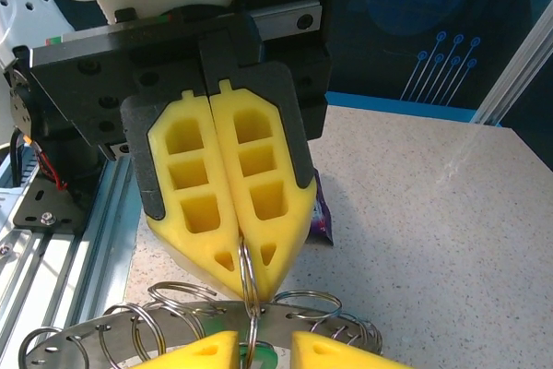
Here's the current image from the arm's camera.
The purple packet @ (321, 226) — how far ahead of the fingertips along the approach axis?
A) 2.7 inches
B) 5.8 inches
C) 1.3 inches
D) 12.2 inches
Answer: D) 12.2 inches
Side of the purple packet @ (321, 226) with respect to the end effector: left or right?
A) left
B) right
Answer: B) right
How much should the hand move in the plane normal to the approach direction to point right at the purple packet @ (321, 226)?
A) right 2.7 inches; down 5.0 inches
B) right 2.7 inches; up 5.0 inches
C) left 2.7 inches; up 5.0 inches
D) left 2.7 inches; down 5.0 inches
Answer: A) right 2.7 inches; down 5.0 inches
